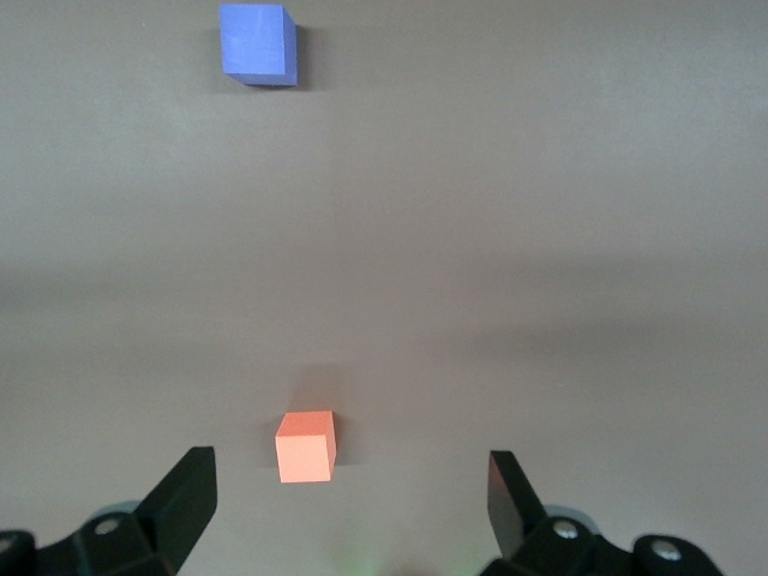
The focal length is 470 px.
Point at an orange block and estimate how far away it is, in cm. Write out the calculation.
Position in the image: (305, 438)
Opposite edges: (303, 412), (307, 481)
Apparent size = sqrt((307 - 303)^2 + (481 - 412)^2) = 69 px
Actual size: about 8.3 cm
Distance = focal length * actual size / apparent size = 470 * 8.3 / 69 = 56.5 cm
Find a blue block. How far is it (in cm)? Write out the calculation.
Position in the image: (257, 30)
Opposite edges: (222, 45), (295, 45)
Apparent size = 295 - 222 = 73 px
Actual size: about 7.0 cm
Distance = focal length * actual size / apparent size = 470 * 7.0 / 73 = 45.1 cm
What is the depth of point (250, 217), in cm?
53.6
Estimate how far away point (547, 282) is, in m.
0.55
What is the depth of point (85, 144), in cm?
51.6
